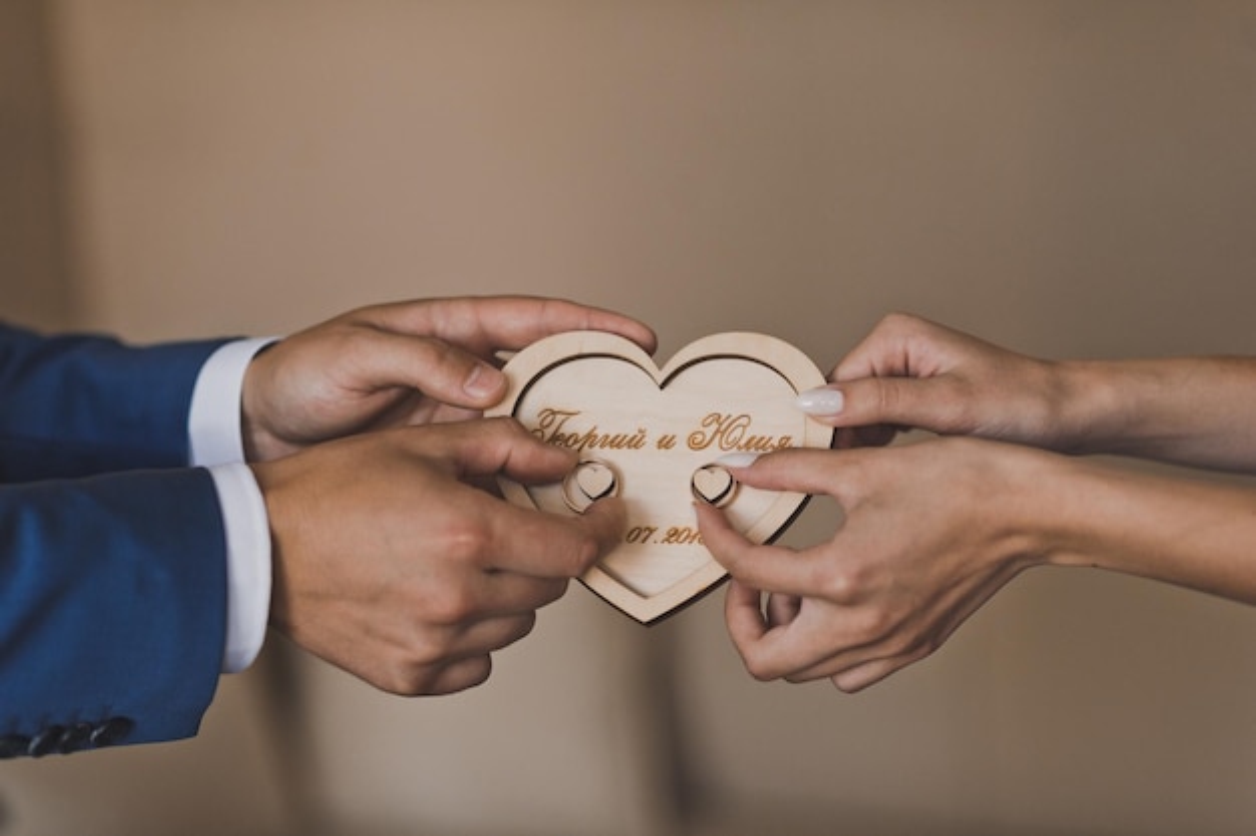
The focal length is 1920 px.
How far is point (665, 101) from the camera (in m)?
1.098
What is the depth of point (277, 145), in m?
1.162
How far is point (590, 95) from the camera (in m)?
1.108
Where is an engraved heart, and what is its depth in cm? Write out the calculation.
Location: (661, 448)
Edges: (492, 411), (829, 444)
Apparent size = sqrt((829 - 492)^2 + (444 - 411)^2) = 339 px
Physical size ≈ 14.0 cm
Depth = focal length * physical size / apparent size = 1920 * 14.0 / 339 = 79.3 cm
